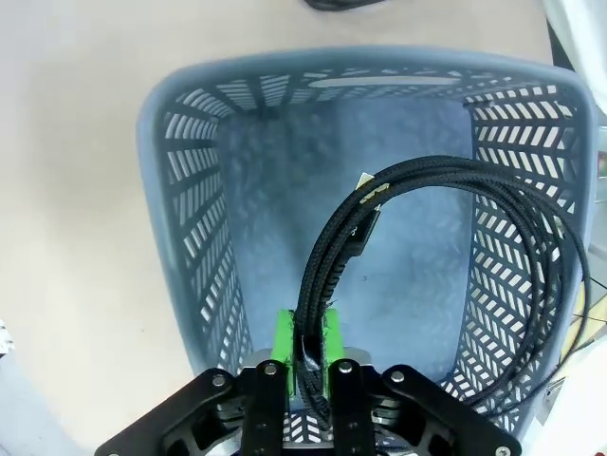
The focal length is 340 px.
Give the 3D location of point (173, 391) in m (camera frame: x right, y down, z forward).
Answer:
(-0.129, 0.155, 0.299)

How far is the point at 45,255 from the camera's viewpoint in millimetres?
243

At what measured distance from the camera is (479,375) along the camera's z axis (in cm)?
27.5

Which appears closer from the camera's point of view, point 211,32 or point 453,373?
point 211,32

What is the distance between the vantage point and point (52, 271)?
0.248 metres

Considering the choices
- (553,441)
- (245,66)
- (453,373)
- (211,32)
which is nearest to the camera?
(245,66)

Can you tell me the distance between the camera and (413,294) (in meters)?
0.288

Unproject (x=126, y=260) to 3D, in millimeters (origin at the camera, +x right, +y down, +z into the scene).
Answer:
(-143, 21, 253)

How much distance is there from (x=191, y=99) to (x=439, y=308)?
10.65 inches

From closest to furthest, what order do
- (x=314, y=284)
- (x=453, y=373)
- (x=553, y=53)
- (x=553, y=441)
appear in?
(x=314, y=284) < (x=553, y=53) < (x=453, y=373) < (x=553, y=441)

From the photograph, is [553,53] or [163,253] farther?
[553,53]

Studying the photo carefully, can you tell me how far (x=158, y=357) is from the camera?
0.935 feet

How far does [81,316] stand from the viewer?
26.4 cm

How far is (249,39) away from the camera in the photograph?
0.700 feet

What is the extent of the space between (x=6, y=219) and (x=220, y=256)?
0.725ft

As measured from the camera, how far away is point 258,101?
186 millimetres

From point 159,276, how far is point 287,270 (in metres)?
0.105

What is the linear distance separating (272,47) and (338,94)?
64 millimetres

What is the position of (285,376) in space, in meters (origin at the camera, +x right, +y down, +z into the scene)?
(-0.005, 0.044, 0.101)

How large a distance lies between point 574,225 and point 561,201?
17 millimetres

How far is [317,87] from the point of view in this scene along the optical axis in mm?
166

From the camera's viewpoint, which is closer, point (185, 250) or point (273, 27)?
point (185, 250)

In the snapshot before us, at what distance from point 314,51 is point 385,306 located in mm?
230
